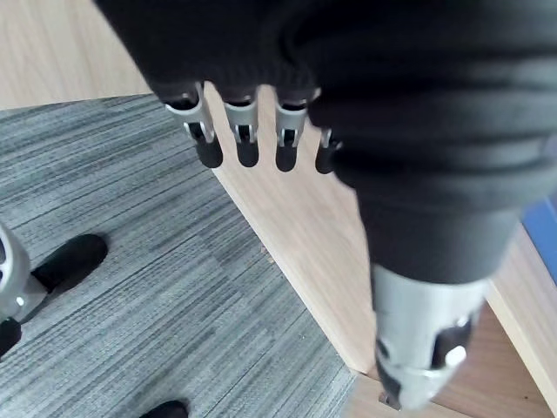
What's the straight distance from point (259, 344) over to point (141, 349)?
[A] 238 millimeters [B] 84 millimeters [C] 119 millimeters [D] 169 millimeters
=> [A]
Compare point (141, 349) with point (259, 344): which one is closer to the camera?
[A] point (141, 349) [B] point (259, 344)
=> [A]
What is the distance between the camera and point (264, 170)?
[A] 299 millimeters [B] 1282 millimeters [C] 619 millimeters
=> [C]
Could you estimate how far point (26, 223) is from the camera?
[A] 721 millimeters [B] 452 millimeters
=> [B]
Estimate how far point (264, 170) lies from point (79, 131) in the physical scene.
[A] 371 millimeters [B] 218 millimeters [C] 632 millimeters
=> [A]
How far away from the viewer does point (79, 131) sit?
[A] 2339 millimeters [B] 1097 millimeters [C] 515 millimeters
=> [C]
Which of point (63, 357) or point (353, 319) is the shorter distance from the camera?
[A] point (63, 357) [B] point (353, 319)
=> [A]
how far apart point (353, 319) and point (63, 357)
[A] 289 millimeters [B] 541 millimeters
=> [B]
